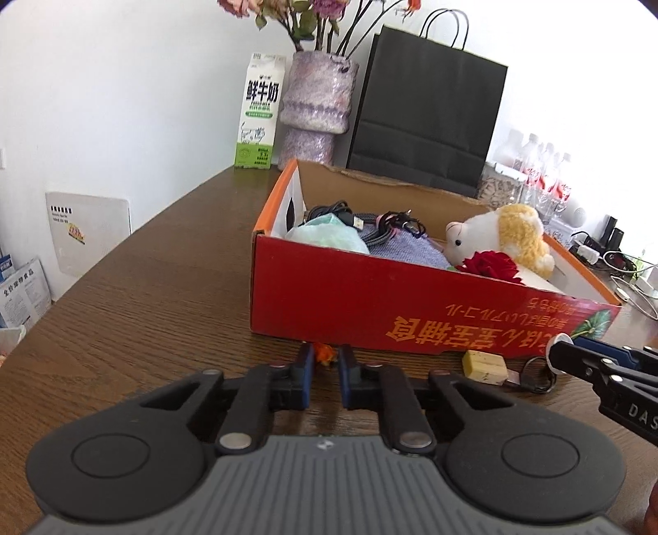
farther item, the spot at (x=356, y=512) vs the spot at (x=82, y=302) - the spot at (x=82, y=302)
farther item, the spot at (x=258, y=259) vs the spot at (x=214, y=190) - the spot at (x=214, y=190)
farther item, the spot at (x=98, y=351) vs the spot at (x=420, y=52) - the spot at (x=420, y=52)
the spot at (x=82, y=302) to the spot at (x=453, y=123) dist - 60.1cm
depth of the spot at (x=453, y=123) - 48.5cm
direct distance the spot at (x=356, y=512)–the spot at (x=420, y=52) - 61.8cm
